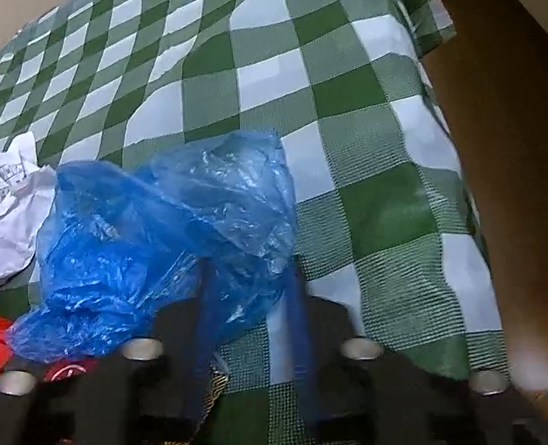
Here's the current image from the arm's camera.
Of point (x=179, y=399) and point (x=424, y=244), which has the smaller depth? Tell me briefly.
Looks like point (x=179, y=399).
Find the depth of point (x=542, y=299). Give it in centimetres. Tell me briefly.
Depth: 43.7 centimetres.
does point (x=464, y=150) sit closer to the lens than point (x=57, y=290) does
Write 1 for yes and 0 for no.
0
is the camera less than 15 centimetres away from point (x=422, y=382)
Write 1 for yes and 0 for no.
1
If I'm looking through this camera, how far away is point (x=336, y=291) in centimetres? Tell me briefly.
I'd estimate 11.9 centimetres.
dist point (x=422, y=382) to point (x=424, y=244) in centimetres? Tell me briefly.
About 5.2 centimetres, straight-line.
